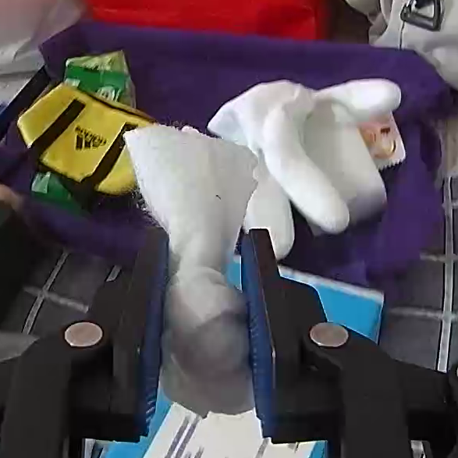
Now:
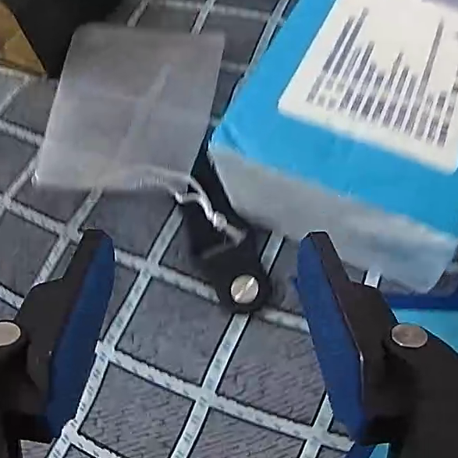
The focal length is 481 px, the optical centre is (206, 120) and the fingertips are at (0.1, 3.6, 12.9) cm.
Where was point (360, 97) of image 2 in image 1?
out of view
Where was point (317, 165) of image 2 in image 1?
out of view
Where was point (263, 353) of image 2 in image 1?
out of view
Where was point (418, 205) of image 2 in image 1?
out of view
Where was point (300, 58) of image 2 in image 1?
out of view
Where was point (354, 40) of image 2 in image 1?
[185, 446]
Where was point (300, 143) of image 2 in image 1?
out of view
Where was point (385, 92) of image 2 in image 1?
out of view
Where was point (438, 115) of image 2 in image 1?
out of view
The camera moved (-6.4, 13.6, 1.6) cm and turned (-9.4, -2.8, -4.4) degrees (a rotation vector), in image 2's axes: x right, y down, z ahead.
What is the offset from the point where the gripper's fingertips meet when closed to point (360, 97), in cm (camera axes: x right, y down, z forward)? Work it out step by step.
Same point in image 1: out of view, so can't triangulate
Depth: about 15.7 cm
Right of the camera: about 5.2 cm
Down from the camera: about -0.8 cm
Offset = (right, down, depth) - fingertips = (5.2, -0.8, 15.7) - (0.1, 3.6, 12.9) = (5.1, -4.4, 2.8) cm
Between the fingers? no
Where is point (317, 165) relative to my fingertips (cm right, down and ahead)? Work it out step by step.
Same point in image 1: out of view, so can't triangulate
Depth: about 14.6 cm
Right of the camera = (x - centre x) * depth / focal length = (317 - 206) * 14.6 / 481 = 3.4 cm
Down from the camera = (y - centre y) * depth / focal length = (165 - 120) * 14.6 / 481 = 1.4 cm
Offset = (right, down, depth) - fingertips = (3.4, 1.4, 14.6) - (0.1, 3.6, 12.9) = (3.3, -2.2, 1.7) cm
Between the fingers? no
